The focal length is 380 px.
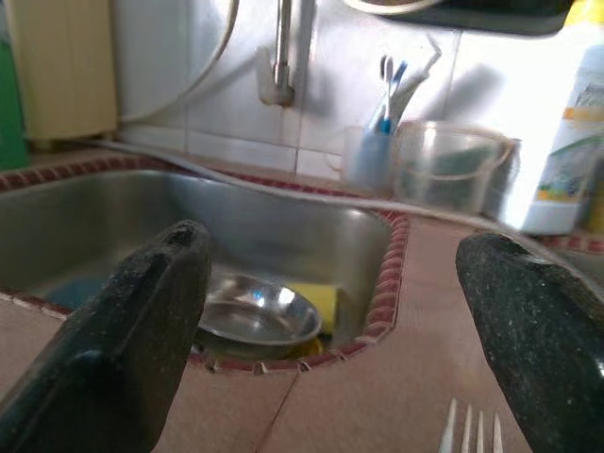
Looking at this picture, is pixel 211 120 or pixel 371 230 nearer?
pixel 371 230

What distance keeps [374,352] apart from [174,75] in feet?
1.787

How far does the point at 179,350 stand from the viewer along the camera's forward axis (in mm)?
79

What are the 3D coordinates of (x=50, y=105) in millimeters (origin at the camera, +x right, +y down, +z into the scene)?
(-323, -150, 488)

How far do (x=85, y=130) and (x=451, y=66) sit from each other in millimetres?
511

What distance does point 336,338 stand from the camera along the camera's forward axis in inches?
16.66

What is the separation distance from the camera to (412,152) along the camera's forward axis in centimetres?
41.0

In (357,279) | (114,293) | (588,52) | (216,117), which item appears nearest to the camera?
(114,293)

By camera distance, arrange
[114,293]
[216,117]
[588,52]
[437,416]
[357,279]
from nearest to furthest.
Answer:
[114,293], [437,416], [588,52], [357,279], [216,117]

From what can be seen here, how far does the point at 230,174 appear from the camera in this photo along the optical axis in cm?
52.8

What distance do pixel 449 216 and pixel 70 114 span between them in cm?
51.0

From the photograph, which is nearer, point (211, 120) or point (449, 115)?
point (449, 115)

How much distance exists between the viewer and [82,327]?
5.8 cm

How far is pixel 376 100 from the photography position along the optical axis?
0.510 meters

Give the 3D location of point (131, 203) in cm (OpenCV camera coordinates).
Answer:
(-23.8, -2.5, 53.4)

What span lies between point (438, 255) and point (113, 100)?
54.5 centimetres

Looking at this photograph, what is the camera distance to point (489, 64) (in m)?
0.460

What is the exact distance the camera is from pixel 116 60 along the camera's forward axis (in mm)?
610

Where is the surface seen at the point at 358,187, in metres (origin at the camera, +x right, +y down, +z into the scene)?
(0.073, -0.043, 0.485)

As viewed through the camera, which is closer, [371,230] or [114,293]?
[114,293]

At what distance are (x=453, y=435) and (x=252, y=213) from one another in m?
0.396

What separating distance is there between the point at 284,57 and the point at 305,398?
45.1 cm

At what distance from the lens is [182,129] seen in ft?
2.006
